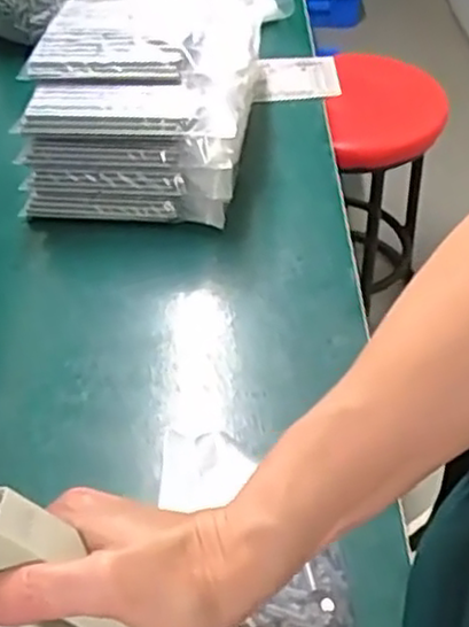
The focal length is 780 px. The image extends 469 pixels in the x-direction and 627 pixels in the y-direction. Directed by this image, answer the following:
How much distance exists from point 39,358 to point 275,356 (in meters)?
0.183

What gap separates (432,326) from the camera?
0.299 meters

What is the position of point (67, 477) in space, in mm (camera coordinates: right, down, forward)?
(-113, 110, 523)

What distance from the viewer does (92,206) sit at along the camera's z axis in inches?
27.83

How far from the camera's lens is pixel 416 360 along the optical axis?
0.299 meters

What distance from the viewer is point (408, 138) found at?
51.44 inches

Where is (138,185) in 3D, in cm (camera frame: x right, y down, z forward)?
(-8.6, -11.4, 68.7)

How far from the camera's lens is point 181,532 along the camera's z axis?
0.299 metres

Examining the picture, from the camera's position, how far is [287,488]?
0.974 feet

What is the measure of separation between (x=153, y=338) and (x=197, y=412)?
0.279ft

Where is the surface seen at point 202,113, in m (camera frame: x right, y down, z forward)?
(-0.027, -0.168, 0.651)

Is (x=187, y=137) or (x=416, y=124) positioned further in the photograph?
(x=416, y=124)

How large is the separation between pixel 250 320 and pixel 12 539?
0.362 m

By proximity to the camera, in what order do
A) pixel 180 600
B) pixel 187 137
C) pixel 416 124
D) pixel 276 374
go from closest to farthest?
pixel 180 600, pixel 276 374, pixel 187 137, pixel 416 124

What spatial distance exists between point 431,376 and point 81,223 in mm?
484

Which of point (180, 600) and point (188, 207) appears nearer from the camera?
point (180, 600)

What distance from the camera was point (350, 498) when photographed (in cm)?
30.4

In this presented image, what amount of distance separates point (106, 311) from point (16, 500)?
0.360m

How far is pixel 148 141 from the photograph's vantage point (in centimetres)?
65.7

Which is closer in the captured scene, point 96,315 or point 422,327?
point 422,327

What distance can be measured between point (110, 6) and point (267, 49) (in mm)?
294

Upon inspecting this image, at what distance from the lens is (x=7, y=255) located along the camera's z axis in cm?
70.3

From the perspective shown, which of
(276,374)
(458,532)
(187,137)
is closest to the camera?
(458,532)
